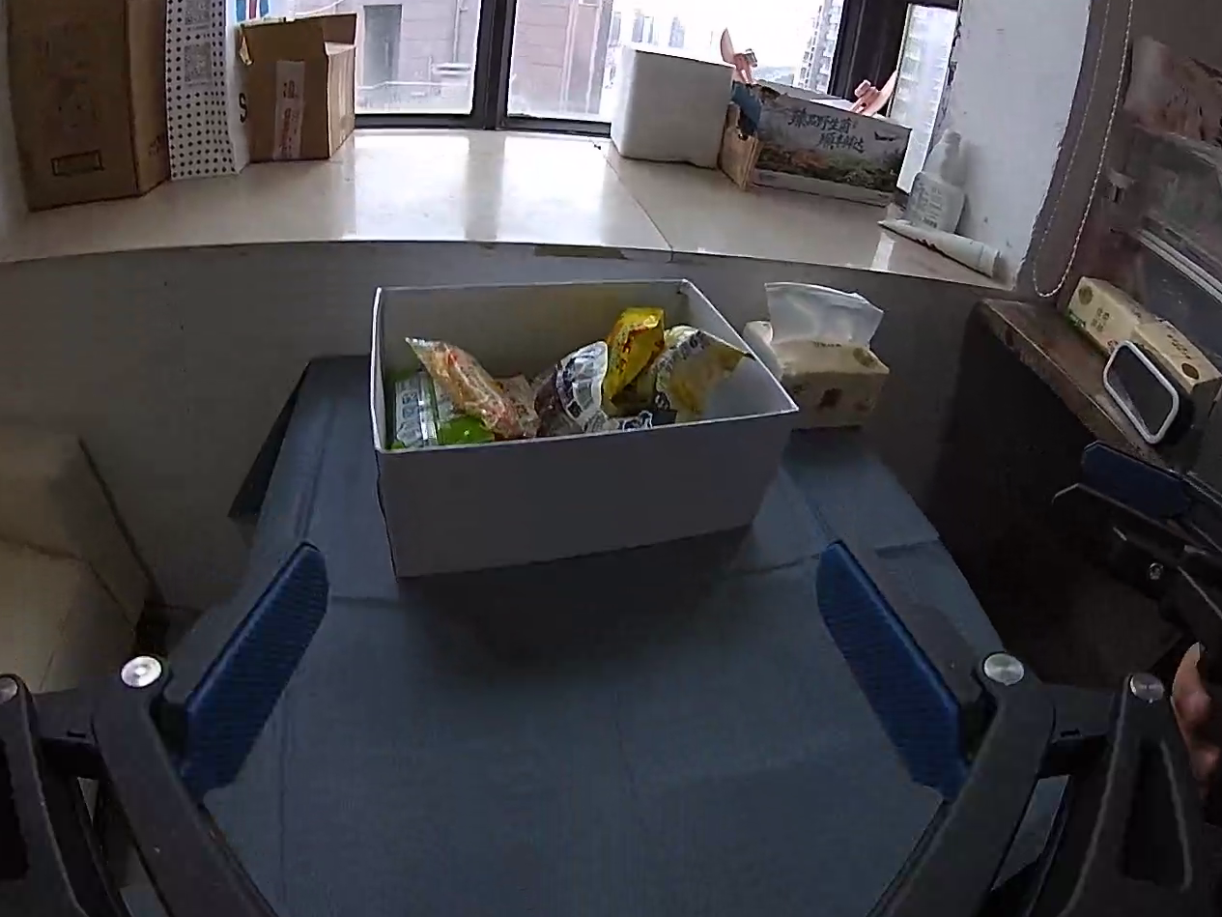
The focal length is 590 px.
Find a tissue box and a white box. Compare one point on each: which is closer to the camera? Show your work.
Tissue box: at (831, 384), depth ≈ 54.8 cm
White box: at (520, 501), depth ≈ 37.1 cm
Depths: 37.1 < 54.8
Closer to the camera: white box
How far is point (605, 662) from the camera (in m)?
0.35
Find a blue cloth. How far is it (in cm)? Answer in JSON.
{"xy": [616, 750], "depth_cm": 30.0}
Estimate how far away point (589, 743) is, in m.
0.30
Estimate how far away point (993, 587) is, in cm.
117.0
